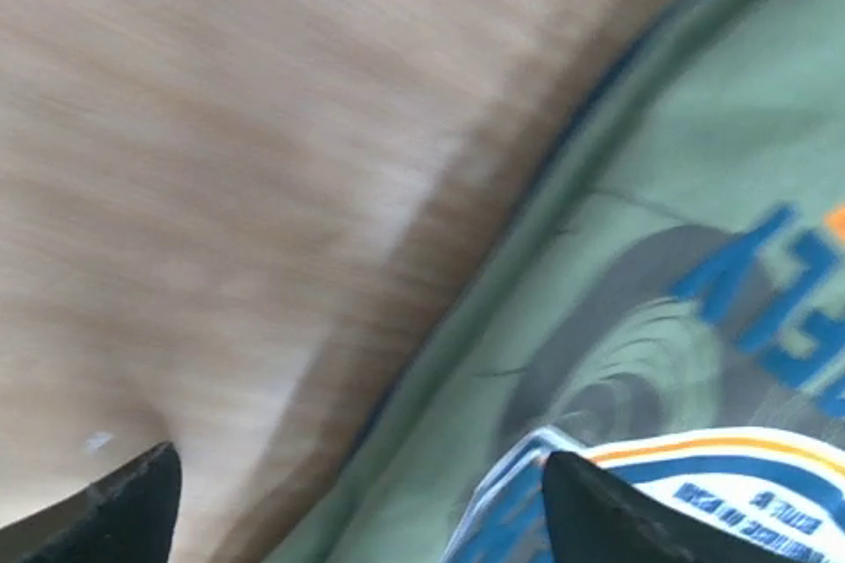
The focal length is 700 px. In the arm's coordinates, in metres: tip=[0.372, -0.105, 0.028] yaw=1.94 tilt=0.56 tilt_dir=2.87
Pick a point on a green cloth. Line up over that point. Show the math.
Green cloth: at (705, 310)
Spot straight below the gripper: (366, 462)
Gap right in the picture ≈ 0.068 m
Gap up in the picture ≈ 0.033 m
Picture right, in the arm's axes = (cos(yaw), sin(yaw)) = (cos(1.94), sin(1.94)) = (-0.361, 0.933)
Picture up, in the arm's axes = (-sin(yaw), cos(yaw)) = (-0.933, -0.361)
Move = gap right × picture right + gap up × picture up = 0.068 × (-0.361, 0.933) + 0.033 × (-0.933, -0.361) = (-0.055, 0.052) m
Target = tip + move = (0.372, -0.105) + (-0.055, 0.052) = (0.317, -0.053) m
Distance to move = √((-0.055)² + 0.052²) = 0.076 m
Lined up to begin with (within 0.02 m)? 0.076 ≥ 0.02, so no
